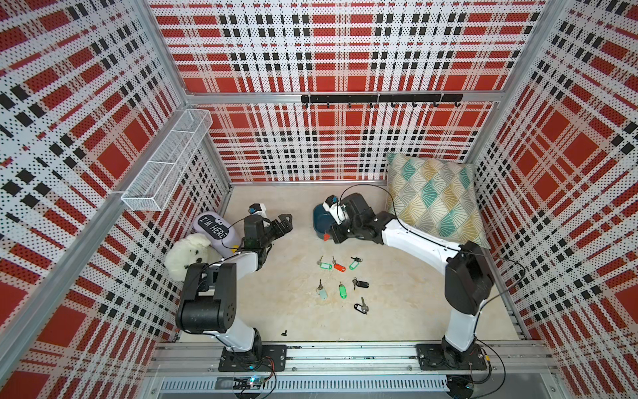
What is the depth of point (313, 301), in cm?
86.5
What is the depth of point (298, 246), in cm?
101.6
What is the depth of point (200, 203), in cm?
105.0
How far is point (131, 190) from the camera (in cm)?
64.3
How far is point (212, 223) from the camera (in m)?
0.957
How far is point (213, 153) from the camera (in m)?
1.100
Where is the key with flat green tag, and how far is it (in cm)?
(327, 266), 94.8 cm
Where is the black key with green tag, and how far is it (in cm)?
(354, 264), 95.4 cm
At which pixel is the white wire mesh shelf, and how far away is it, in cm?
(153, 187), 70.1 cm
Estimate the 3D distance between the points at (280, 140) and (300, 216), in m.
0.356
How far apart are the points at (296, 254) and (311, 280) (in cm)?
13.0
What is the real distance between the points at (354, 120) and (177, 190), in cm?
73.3
